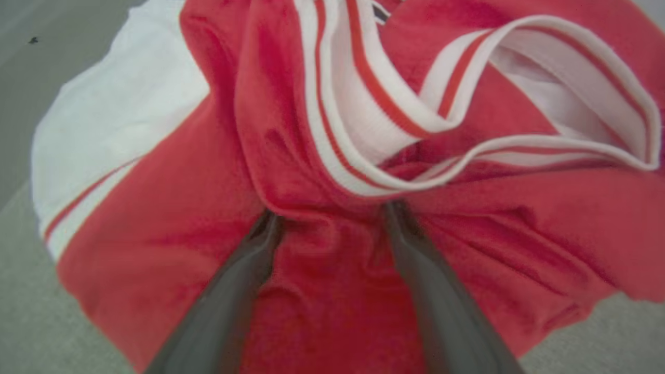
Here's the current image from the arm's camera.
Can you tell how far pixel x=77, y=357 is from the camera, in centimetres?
about 9.7 centimetres
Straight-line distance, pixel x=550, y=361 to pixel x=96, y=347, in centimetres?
about 19.8 centimetres
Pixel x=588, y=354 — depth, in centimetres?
about 10.8 centimetres
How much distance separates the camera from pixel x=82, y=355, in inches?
about 3.8 inches
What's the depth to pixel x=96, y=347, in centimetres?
about 9.8 centimetres
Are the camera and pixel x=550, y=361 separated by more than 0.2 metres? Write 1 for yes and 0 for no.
0
